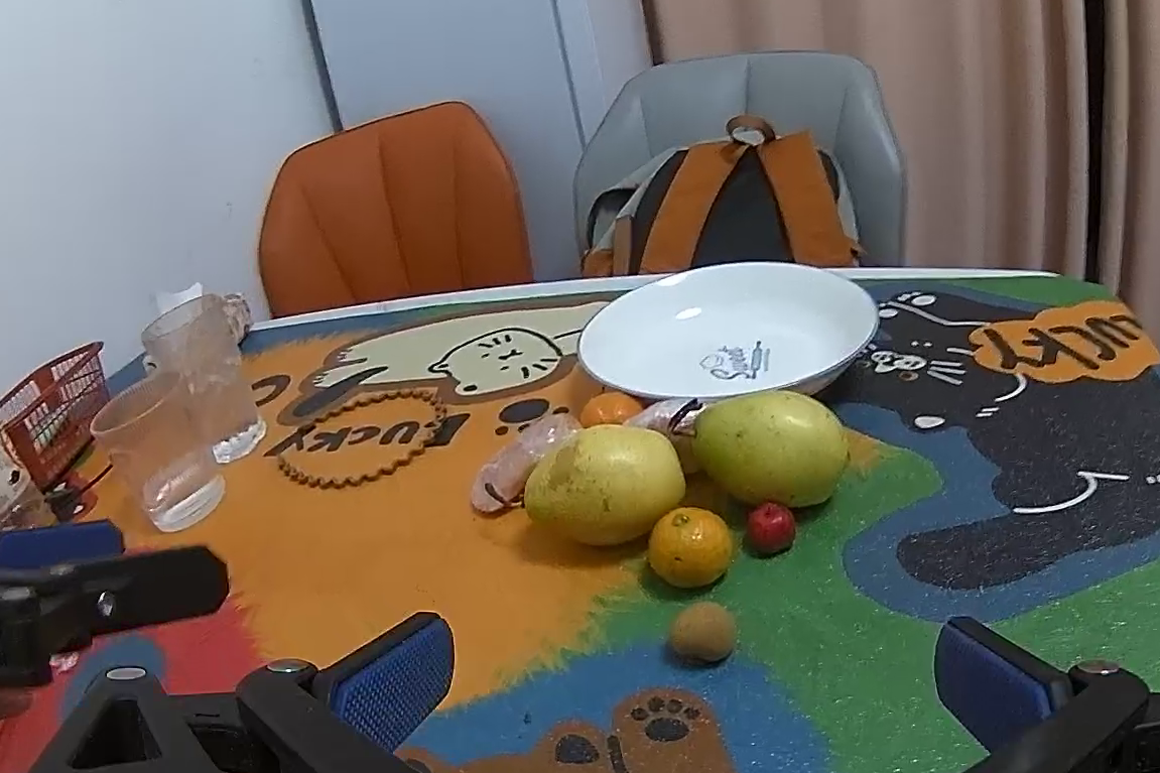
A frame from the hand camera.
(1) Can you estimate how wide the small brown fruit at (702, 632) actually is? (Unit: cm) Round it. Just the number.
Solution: 3
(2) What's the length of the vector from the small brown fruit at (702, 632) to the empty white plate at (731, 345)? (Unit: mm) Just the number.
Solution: 281
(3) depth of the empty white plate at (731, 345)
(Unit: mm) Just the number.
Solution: 550
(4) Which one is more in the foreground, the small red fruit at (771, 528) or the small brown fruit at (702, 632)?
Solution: small brown fruit
